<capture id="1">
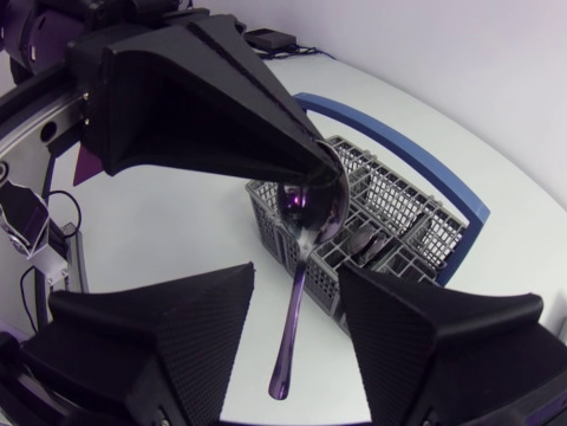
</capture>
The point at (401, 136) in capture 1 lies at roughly 0.181 m from the camera.
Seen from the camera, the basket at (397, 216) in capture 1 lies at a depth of 0.259 m.
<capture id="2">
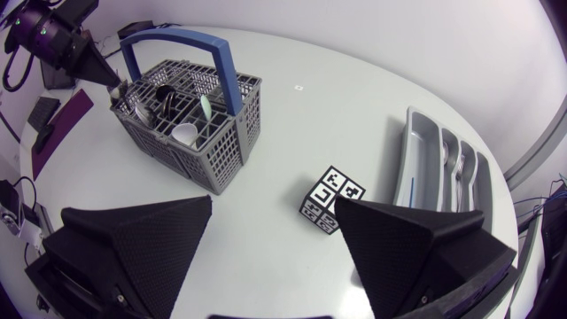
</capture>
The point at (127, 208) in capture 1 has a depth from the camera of 0.450 m.
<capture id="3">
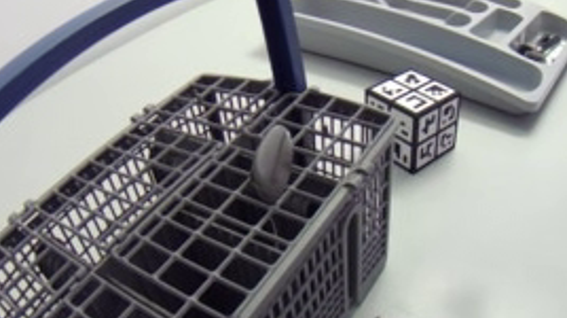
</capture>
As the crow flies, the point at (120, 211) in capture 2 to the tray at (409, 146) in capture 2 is 0.378 m.
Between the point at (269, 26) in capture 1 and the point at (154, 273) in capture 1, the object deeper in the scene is the point at (269, 26) in capture 1.
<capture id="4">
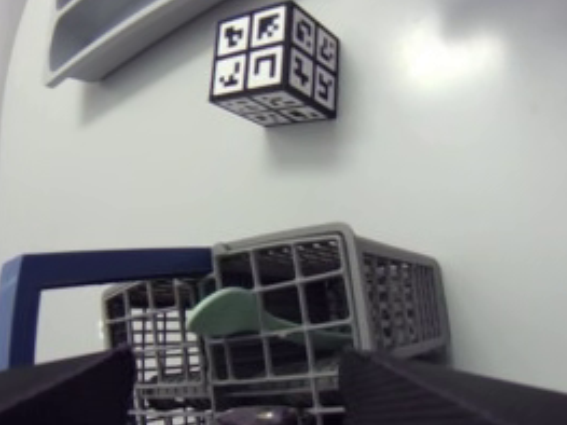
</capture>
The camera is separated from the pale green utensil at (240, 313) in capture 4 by 0.184 m.
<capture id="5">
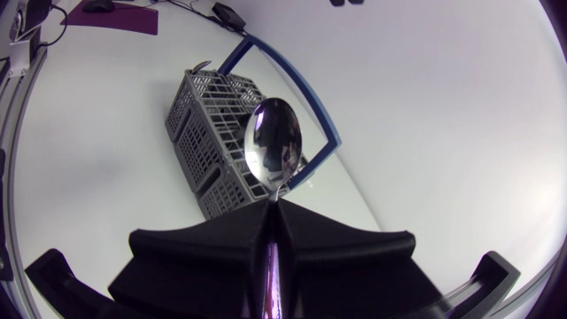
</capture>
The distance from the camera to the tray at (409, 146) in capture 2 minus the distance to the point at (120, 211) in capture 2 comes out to 0.247 m.
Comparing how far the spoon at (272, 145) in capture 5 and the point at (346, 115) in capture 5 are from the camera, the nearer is the spoon at (272, 145) in capture 5.
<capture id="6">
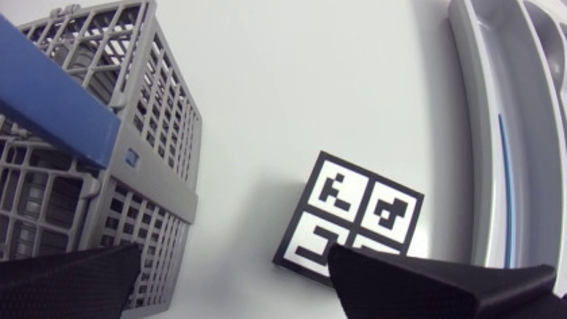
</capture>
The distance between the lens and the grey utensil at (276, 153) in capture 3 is 0.211 m.
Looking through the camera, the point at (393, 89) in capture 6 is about 0.239 m away.
